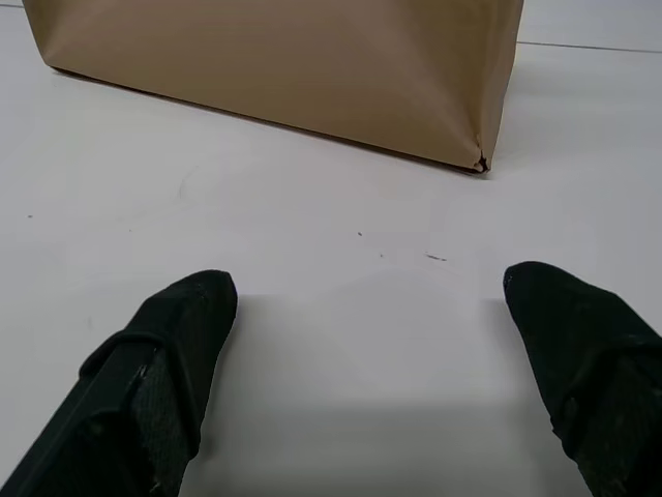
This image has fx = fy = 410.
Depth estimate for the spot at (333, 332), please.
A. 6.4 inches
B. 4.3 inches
B.
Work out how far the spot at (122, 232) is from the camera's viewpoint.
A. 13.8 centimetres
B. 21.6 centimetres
A.
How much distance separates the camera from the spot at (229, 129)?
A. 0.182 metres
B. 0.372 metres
A.
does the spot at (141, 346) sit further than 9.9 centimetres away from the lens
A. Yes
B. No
B.
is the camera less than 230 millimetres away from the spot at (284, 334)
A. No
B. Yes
B.
